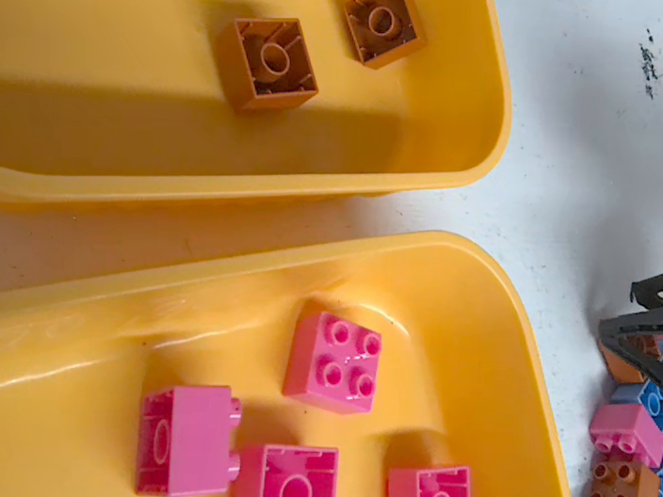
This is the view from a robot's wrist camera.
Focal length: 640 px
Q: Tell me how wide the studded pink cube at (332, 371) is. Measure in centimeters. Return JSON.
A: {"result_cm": 3.6}
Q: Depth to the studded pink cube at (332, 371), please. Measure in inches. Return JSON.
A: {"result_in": 10.0}
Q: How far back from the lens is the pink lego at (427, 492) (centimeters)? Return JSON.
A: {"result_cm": 27.7}
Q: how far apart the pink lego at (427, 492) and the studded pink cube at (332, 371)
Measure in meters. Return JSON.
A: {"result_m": 0.071}
